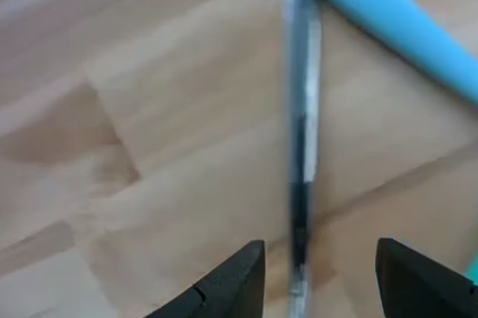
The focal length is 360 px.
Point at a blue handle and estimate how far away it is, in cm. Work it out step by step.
Pixel: (381, 9)
Edge pixels: (412, 60), (437, 26)
Apparent size = sqrt((437 - 412)**2 + (60 - 26)**2) = 42 px
Physical size ~ 1.3 cm
Distance from the camera = focal length * physical size / apparent size = 360 * 1.3 / 42 = 11.1 cm
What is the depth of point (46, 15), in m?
0.121
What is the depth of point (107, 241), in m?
0.133
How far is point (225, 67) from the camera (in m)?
0.123
